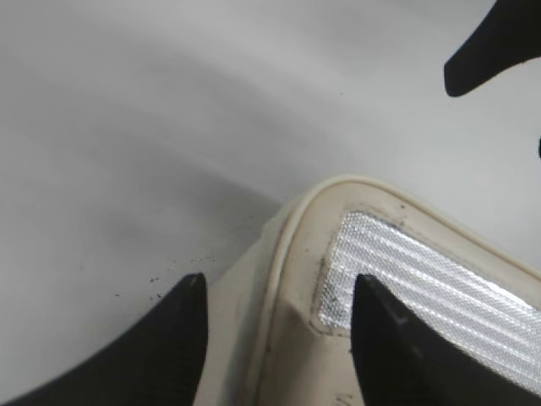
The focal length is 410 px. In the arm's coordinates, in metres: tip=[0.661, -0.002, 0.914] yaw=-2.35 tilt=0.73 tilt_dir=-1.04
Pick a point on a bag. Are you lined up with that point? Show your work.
Bag: at (296, 245)
Where the gripper would land, going straight down: (268, 314)
Offset right in the picture ≈ 0.011 m
Offset up in the picture ≈ 0.023 m
Picture right, in the arm's axes = (cos(yaw), sin(yaw)) = (cos(-2.35), sin(-2.35)) = (-0.703, -0.711)
Picture up, in the arm's axes = (-sin(yaw), cos(yaw)) = (0.711, -0.703)
Move = offset right × picture right + offset up × picture up = 0.011 × (-0.703, -0.711) + 0.023 × (0.711, -0.703) = (0.009, -0.024) m
Goal = tip + move = (0.661, -0.002) + (0.009, -0.024) = (0.670, -0.026) m
Length of the move = √(0.009² + (-0.024)²) = 0.026 m
Lined up (within 0.02 m)? 0.026 ≥ 0.02, so no
